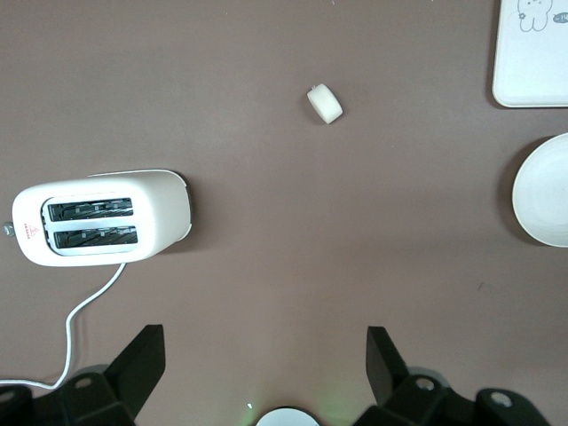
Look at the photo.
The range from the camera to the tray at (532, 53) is 567 millimetres.
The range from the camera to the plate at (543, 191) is 603 millimetres.
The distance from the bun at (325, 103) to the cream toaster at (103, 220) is 400 millimetres.
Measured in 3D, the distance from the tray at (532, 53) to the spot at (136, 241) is 712 millimetres.
